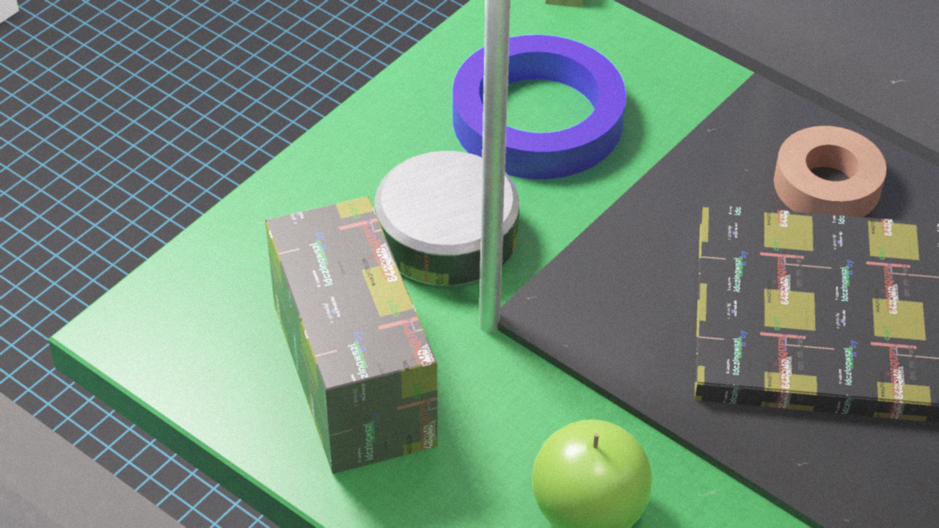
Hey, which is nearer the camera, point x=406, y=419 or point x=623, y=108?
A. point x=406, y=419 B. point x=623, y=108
A.
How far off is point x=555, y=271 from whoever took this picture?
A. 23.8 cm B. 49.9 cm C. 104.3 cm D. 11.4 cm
C.
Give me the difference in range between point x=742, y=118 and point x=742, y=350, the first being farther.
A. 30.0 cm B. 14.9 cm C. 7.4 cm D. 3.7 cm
B.
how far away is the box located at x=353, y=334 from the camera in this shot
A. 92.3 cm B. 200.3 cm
A.
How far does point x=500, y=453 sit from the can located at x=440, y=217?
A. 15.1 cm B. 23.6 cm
A.
